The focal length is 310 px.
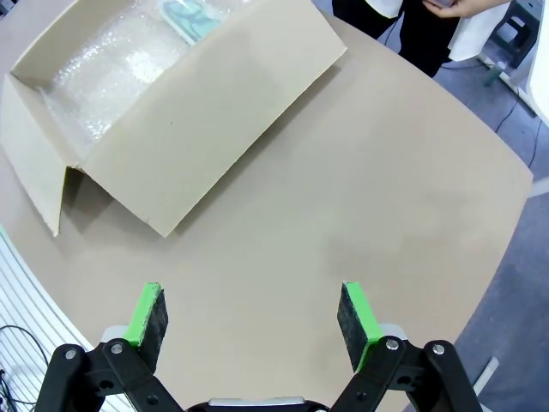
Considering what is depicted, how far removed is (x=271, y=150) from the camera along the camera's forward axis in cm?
37.7

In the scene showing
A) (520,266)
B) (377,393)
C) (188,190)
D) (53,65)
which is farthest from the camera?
(520,266)

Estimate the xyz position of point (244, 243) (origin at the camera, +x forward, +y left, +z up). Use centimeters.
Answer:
(36.1, 3.6, -3.6)

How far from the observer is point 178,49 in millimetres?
396

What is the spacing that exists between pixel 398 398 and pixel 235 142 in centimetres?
37.4

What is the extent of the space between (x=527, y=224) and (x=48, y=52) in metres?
1.84

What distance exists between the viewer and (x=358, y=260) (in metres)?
0.35

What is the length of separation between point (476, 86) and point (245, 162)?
156.3cm

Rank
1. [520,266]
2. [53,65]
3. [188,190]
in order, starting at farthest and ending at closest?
1. [520,266]
2. [53,65]
3. [188,190]

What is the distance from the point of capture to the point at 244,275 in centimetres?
35.6

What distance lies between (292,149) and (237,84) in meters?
0.10

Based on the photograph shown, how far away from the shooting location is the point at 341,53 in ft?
1.22

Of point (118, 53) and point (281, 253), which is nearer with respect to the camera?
point (281, 253)

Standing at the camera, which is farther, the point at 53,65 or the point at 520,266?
the point at 520,266

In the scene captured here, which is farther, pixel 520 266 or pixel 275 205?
pixel 520 266

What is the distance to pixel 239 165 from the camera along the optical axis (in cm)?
37.5

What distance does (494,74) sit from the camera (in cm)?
122.0

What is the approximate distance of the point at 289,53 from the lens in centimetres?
34.1

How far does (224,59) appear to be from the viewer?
0.31 m

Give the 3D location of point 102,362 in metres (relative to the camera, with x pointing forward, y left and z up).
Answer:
(0.083, 0.056, -0.049)

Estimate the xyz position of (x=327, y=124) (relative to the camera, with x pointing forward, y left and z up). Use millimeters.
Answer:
(381, -66, 111)

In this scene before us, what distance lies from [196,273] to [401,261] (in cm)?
24.6

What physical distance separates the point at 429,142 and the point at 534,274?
1.39 meters
